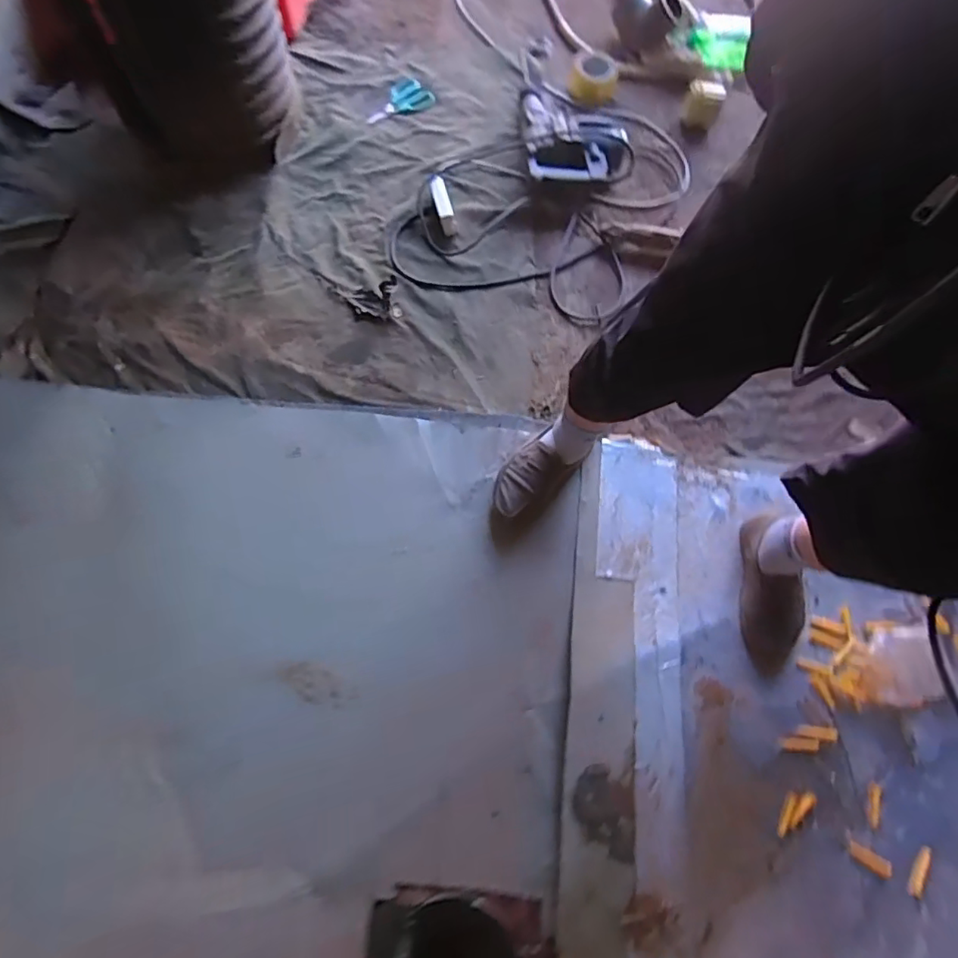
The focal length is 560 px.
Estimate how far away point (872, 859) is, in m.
0.879
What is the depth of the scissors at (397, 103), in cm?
143.0
